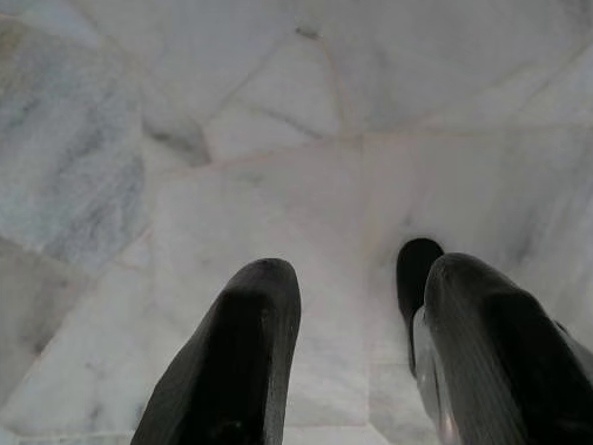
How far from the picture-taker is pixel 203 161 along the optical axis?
724 millimetres

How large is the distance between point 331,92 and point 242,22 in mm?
173

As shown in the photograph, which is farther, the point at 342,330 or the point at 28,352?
the point at 28,352

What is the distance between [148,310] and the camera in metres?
0.73

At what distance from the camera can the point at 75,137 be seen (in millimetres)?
768

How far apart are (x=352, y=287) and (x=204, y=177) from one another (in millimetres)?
272

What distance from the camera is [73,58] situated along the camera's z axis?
77.8 centimetres

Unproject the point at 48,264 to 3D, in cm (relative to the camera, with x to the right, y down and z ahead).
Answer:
(-38.7, 6.7, 76.6)

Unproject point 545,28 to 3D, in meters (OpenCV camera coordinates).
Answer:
(0.345, -0.269, 0.645)

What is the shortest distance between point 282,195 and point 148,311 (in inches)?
10.64

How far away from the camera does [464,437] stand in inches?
3.07

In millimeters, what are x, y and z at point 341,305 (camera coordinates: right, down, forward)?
(64, 120, 675)

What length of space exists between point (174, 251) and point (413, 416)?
1.389 ft

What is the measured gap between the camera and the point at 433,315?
0.10 metres

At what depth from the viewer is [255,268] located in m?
0.09

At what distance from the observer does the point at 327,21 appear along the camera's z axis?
699mm

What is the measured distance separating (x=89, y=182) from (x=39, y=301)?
20.4cm

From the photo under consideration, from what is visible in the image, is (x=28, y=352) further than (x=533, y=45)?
Yes

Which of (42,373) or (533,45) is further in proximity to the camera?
(42,373)

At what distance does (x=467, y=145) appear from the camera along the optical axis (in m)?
0.65

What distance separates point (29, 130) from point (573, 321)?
86.1 cm
